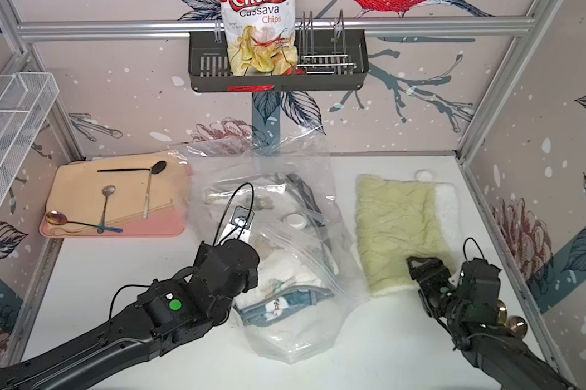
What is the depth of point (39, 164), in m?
1.110
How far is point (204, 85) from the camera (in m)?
0.940
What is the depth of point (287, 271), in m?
0.858
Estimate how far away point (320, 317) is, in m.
0.901
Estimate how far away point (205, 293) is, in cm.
54.6
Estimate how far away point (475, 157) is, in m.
1.246
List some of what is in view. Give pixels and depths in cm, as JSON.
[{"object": "small silver spoon", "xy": [108, 190], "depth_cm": 115.4}, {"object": "silver white-handled spoon", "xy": [156, 168], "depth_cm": 119.4}, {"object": "black spoon", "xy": [159, 166], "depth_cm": 119.4}, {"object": "pink tray", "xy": [150, 197], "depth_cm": 113.0}, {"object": "beige wooden cutting board", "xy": [102, 191], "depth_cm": 115.0}]
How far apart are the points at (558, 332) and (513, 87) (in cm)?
60.5
